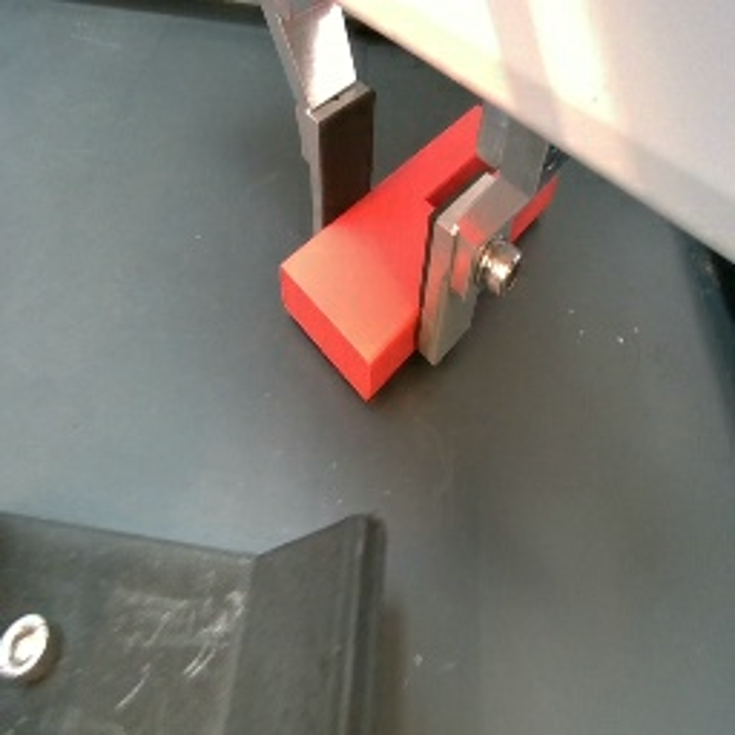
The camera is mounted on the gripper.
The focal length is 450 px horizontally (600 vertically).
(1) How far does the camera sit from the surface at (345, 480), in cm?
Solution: 12.7 centimeters
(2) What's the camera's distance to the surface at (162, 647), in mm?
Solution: 101 millimeters
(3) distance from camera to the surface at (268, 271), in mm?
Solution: 161 millimeters
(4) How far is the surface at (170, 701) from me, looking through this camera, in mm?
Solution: 97 millimeters
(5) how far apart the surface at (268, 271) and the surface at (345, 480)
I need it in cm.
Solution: 6.7 centimeters
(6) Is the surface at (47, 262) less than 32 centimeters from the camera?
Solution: yes
